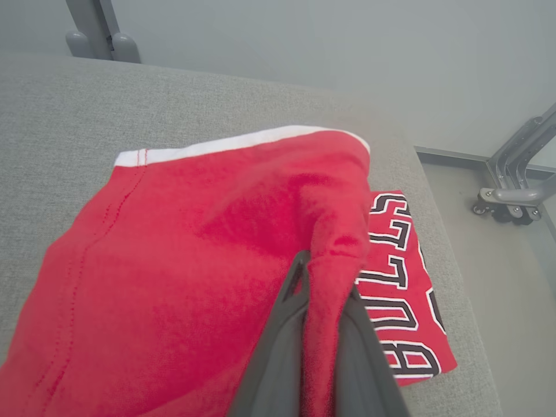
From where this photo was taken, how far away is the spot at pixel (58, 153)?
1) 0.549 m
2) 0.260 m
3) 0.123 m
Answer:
2
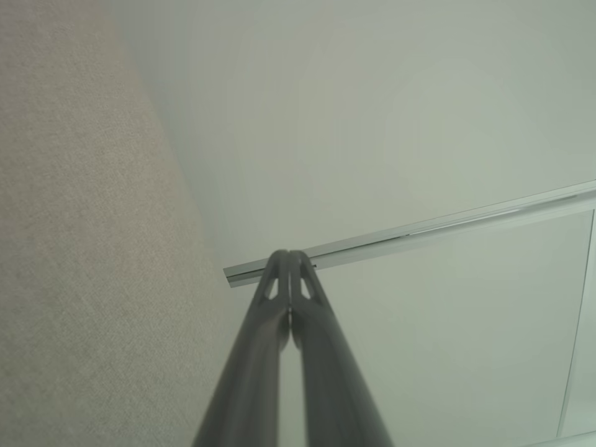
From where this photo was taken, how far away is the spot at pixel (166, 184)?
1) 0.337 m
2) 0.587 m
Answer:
1
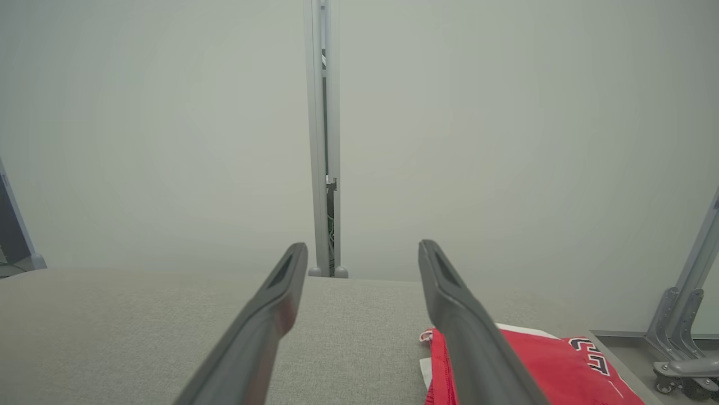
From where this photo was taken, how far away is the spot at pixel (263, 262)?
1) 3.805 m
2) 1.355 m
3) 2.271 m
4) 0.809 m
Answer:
4
